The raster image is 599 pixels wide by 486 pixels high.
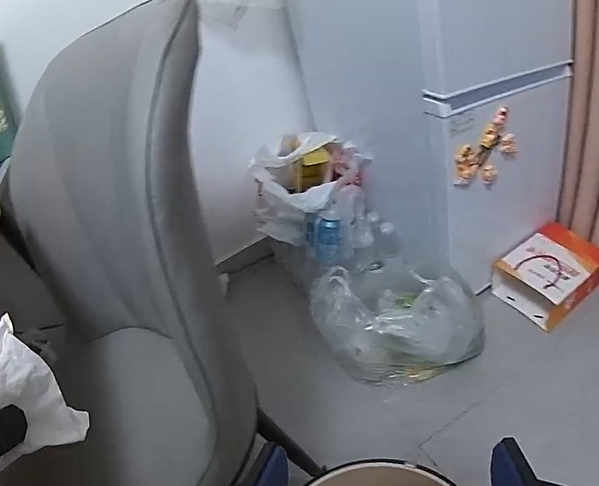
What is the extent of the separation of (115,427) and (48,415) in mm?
418

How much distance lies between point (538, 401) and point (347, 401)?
444mm

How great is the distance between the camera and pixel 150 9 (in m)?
0.39

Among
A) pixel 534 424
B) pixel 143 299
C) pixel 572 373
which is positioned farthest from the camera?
pixel 572 373

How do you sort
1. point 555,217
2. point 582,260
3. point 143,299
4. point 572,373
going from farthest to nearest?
1. point 555,217
2. point 582,260
3. point 572,373
4. point 143,299

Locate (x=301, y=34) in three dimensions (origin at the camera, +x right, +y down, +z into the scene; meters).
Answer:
(-0.017, -0.532, 1.015)

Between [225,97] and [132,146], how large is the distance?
84.9cm

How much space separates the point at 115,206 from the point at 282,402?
65.5 centimetres

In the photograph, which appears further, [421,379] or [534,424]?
[421,379]

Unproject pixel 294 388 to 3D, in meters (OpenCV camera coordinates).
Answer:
(-0.019, 0.352, 1.020)

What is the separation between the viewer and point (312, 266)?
1.05 meters

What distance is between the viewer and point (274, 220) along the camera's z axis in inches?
42.39

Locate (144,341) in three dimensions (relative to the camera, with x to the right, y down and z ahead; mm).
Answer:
(-252, 144, 650)

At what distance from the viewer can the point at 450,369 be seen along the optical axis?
0.94 m

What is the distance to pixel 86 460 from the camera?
501 millimetres

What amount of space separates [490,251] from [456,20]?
59.0 cm

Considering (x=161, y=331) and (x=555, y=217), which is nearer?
(x=161, y=331)

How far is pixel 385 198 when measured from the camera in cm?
107.3

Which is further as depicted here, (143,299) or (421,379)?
(421,379)

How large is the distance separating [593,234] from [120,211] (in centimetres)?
113.1

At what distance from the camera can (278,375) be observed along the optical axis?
1.06 m

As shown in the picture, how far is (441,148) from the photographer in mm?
792

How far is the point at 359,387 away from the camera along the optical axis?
0.97 m
